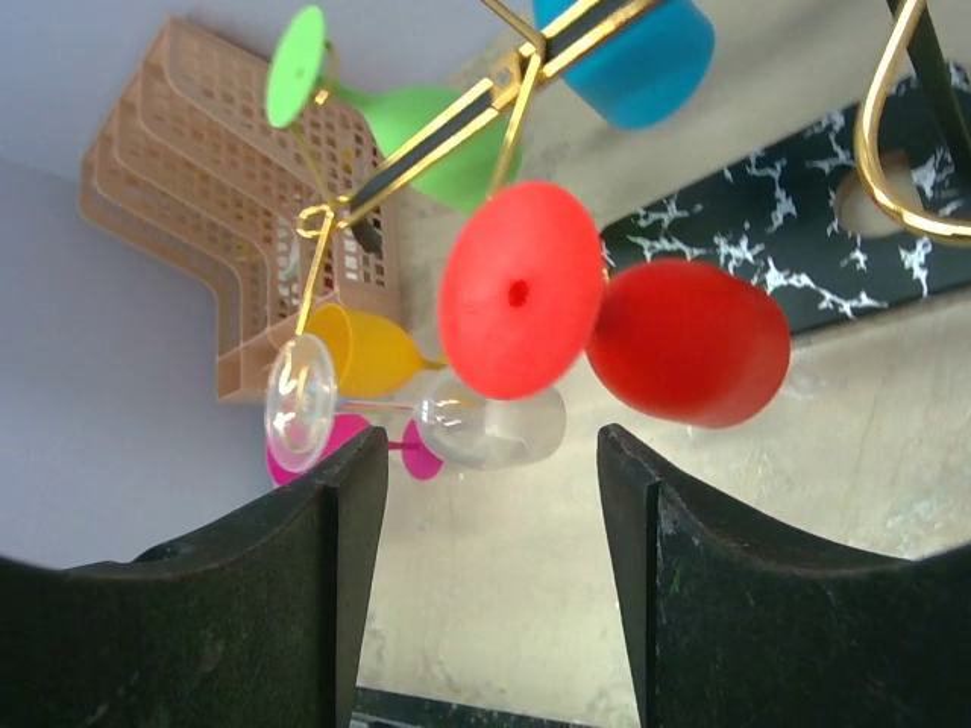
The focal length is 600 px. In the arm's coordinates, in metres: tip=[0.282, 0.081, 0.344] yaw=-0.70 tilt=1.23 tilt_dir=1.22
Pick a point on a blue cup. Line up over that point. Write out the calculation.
Blue cup: at (648, 69)
Going straight down, the gripper lands at: (851, 465)
Offset right in the picture: about -0.039 m
Offset up in the picture: about 0.221 m
Picture right, in the arm's axes = (cos(yaw), sin(yaw)) = (cos(-0.70), sin(-0.70)) = (0.765, -0.644)
Picture up, in the arm's axes = (-sin(yaw), cos(yaw)) = (0.644, 0.765)
Move = offset right * picture right + offset up * picture up = -0.039 * (0.765, -0.644) + 0.221 * (0.644, 0.765) = (0.112, 0.194) m
Goal = tip + move = (0.282, 0.081) + (0.112, 0.194) = (0.394, 0.275) m
Length of the move = sqrt(0.112^2 + 0.194^2) = 0.224 m
Lined up to begin with (within 0.02 m)? 0.224 >= 0.02, so no
